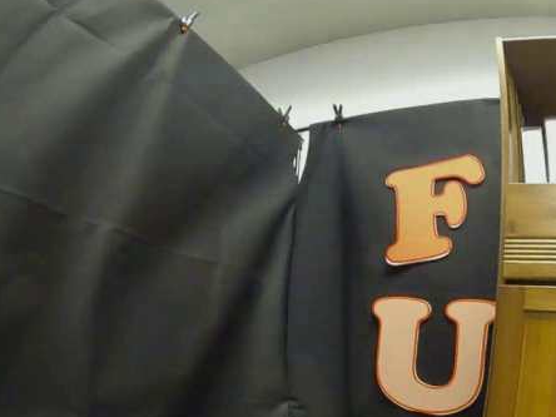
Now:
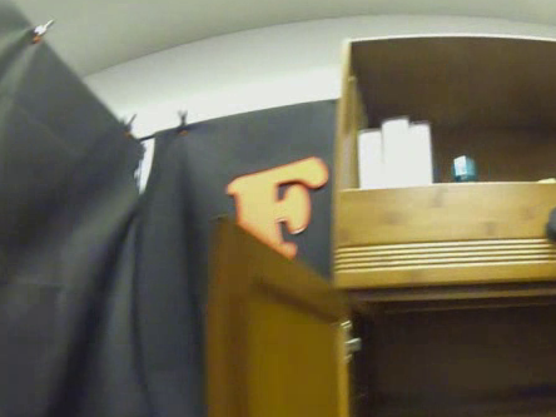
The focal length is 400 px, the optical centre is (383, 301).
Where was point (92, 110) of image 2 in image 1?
[248, 100]
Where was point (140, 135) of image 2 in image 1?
[297, 126]
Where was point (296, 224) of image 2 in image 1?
[453, 219]
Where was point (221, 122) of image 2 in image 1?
[376, 117]
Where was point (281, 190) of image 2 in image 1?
[438, 185]
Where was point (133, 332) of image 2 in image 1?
[282, 312]
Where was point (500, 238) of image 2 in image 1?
out of view
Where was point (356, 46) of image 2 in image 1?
[508, 46]
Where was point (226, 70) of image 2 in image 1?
[376, 68]
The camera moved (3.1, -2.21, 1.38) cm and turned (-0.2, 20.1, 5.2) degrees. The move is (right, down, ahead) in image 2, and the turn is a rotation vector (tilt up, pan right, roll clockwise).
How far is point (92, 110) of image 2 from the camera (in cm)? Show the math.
In image 1: (248, 100)
Lens distortion: too large to triangulate
Depth by eye ~ 79.4 cm
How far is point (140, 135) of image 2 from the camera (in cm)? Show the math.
In image 1: (297, 126)
Lens distortion: too large to triangulate
Depth by eye ~ 114.7 cm
